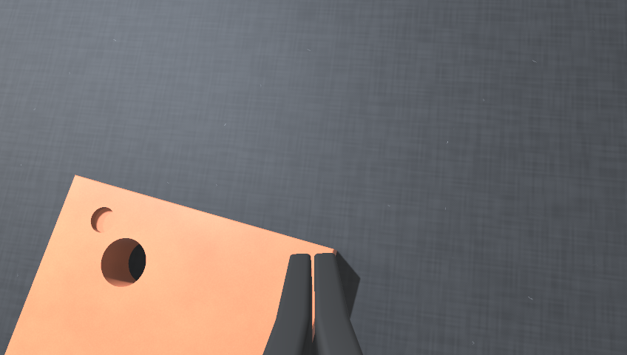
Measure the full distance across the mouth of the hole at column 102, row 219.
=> 0.6 in
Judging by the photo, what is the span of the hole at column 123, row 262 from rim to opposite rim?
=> 1.2 in
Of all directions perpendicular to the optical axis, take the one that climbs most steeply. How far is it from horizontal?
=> 14 deg
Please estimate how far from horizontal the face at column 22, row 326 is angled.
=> 0 deg
